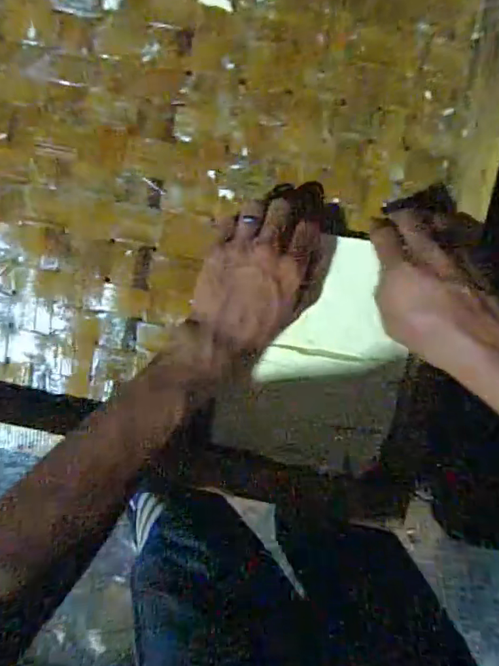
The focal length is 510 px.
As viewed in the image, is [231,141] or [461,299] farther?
[231,141]

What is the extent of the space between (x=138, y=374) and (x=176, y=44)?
12.02 inches

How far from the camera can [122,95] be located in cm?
44.6

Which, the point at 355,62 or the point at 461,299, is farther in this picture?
the point at 355,62

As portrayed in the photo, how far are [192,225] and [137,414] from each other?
0.608 feet

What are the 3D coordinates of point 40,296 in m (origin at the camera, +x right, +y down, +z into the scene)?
(-0.204, -0.036, 0.474)

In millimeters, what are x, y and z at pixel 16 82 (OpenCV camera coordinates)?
(-220, -235, 446)

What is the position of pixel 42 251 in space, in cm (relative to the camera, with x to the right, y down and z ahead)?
(-19.9, -7.8, 46.4)

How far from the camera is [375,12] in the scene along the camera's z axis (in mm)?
449

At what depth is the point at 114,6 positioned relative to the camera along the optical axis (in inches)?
17.22

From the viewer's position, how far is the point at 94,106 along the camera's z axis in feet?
1.473

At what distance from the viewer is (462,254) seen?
0.368 metres

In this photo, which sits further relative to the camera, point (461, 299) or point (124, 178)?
point (124, 178)

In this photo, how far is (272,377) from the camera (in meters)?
0.480

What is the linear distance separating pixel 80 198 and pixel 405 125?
302 millimetres

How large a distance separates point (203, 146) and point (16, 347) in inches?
10.41

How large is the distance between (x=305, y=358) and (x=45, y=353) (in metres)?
0.252

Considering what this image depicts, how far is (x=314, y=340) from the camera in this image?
552mm

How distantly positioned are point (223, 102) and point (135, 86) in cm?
8.4

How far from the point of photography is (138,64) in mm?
444

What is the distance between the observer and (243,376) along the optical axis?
1.569ft
